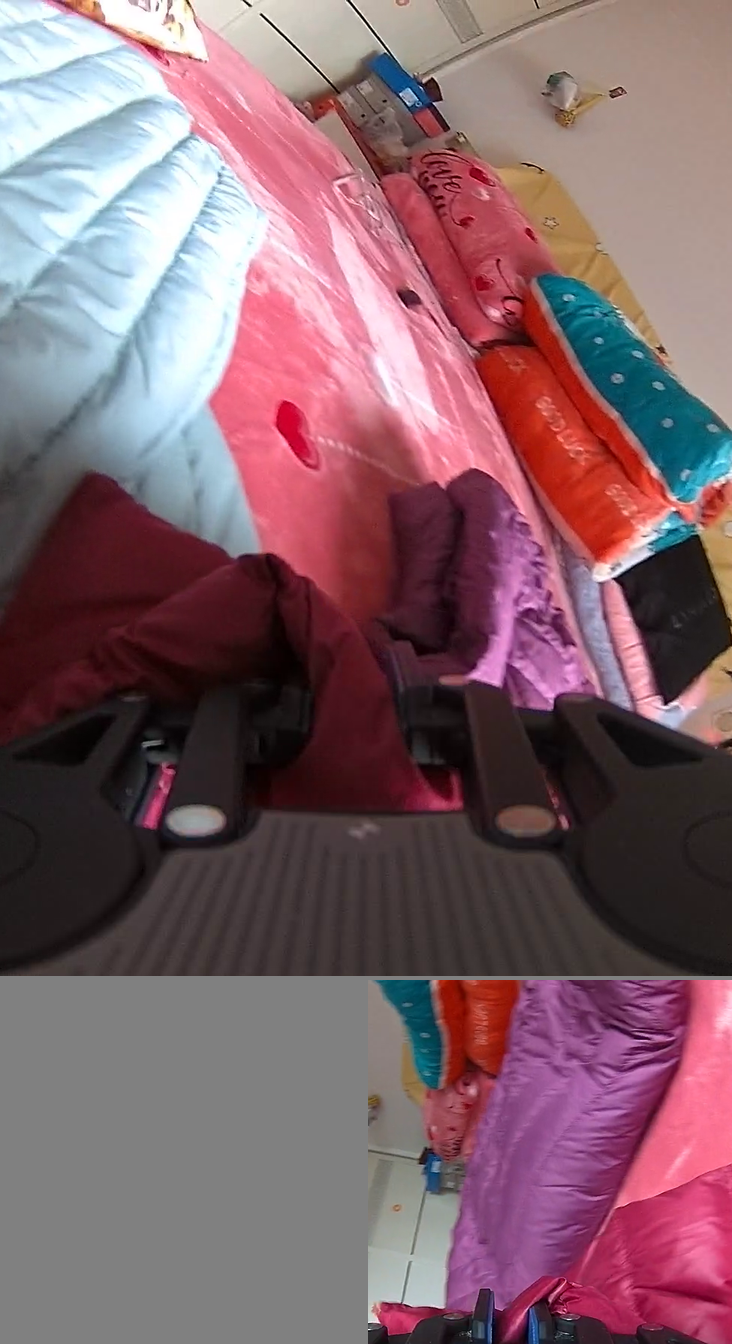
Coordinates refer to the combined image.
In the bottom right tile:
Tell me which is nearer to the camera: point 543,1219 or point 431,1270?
point 543,1219

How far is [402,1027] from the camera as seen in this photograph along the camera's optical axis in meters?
1.812

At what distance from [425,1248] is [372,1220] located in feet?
1.458

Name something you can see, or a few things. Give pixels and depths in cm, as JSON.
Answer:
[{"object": "purple jacket", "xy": [579, 1090], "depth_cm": 25.5}]

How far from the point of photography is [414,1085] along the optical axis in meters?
2.113

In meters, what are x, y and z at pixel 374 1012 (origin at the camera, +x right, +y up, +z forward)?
(-0.878, 0.813, 1.718)

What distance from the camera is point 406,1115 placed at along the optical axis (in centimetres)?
241.6

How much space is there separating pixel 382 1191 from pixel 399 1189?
0.396 feet

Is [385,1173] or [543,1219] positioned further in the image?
[385,1173]

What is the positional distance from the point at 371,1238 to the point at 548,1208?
2495 millimetres

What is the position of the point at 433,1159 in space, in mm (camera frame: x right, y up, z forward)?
(-797, 28, 2537)

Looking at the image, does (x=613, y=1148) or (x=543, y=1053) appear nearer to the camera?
(x=613, y=1148)

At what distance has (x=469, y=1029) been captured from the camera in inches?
45.89

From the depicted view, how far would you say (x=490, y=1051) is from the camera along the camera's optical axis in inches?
48.91

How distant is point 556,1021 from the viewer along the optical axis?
0.315 meters

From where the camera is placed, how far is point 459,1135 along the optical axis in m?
1.672

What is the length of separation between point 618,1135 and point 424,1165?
2.594m

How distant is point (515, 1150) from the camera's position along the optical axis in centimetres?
30.7
